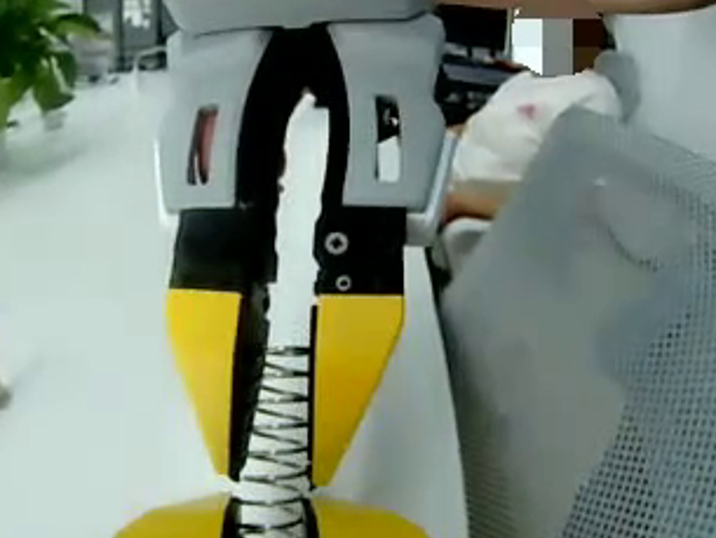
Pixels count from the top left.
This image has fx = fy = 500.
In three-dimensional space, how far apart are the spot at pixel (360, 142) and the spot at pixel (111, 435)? 175 millimetres
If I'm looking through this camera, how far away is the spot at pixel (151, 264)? 348 millimetres
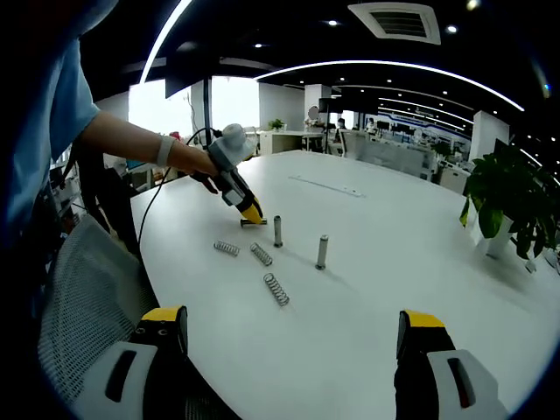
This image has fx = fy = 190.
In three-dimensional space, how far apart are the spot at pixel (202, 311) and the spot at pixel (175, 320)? 156 millimetres
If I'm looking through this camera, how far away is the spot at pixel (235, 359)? 157 millimetres
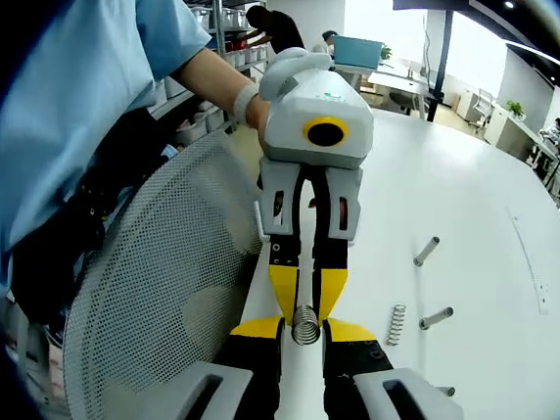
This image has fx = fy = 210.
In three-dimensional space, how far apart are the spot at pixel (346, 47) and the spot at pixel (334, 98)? 2361 millimetres
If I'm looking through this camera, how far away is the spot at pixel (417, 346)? 170 millimetres
